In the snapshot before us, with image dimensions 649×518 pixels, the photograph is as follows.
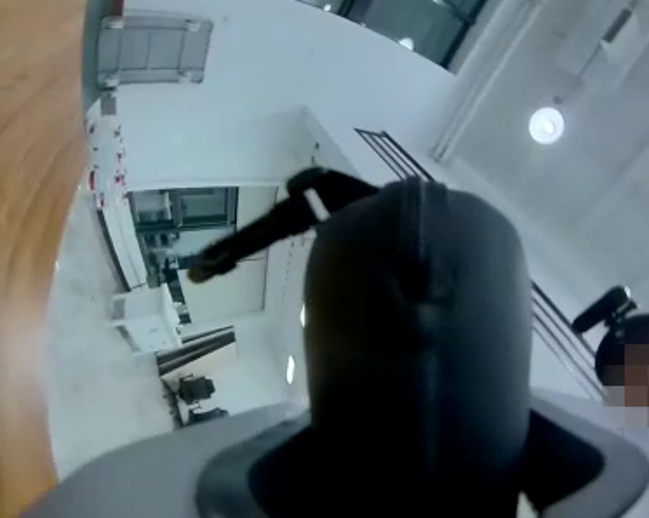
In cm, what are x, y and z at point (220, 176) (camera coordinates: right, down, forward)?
(-129.7, -97.9, 326.3)

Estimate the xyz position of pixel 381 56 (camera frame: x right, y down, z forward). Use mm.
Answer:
(515, -2487, 2737)

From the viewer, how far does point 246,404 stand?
4546mm

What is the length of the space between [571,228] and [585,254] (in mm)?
439

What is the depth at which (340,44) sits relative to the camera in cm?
256.1

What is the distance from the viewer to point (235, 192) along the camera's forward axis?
3.952 m

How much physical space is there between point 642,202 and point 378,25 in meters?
4.175

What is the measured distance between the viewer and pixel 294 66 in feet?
8.697

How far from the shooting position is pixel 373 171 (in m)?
2.282

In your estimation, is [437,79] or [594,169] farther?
[437,79]

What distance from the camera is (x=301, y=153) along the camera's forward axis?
341.4cm

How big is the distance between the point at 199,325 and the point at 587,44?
7679 millimetres

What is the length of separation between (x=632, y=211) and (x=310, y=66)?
4432 millimetres

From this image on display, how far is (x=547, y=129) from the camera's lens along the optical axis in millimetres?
2462

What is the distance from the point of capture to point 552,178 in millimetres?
2617

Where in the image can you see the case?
[418, 345]

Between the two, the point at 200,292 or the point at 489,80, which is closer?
the point at 489,80
